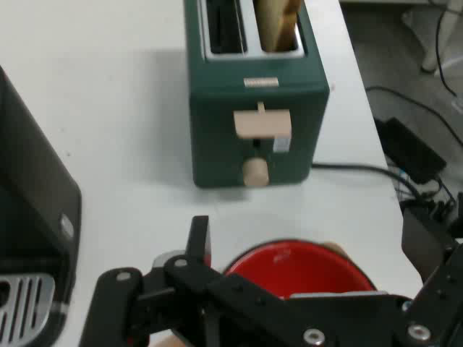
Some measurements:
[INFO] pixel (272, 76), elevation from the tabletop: 16.1 cm
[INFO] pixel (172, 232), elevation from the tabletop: 0.0 cm
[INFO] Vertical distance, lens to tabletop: 43.9 cm
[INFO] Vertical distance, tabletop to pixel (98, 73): 0.0 cm
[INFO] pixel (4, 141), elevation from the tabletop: 18.7 cm
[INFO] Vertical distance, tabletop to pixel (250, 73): 16.2 cm
